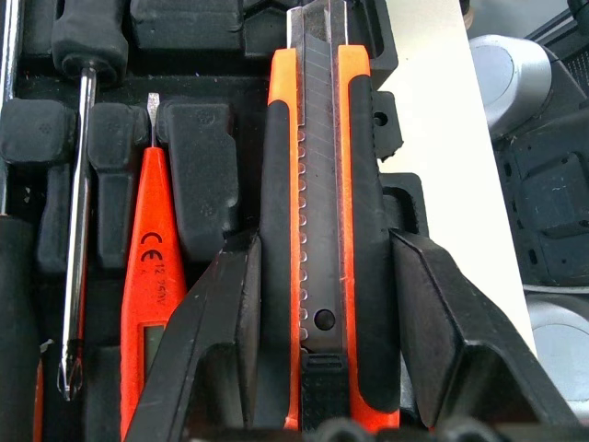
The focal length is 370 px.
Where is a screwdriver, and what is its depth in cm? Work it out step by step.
Pixel: (154, 292)
Opposite edges: (128, 265), (182, 272)
Span in the image = sqrt((182 - 128)^2 + (272 - 265)^2) = 54 px
Real span ≈ 1.4 cm
Depth = focal length * real span / span in the image = 370 * 1.4 / 54 = 9.6 cm
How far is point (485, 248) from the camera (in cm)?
13.7
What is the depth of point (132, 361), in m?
0.090
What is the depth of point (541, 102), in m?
0.307
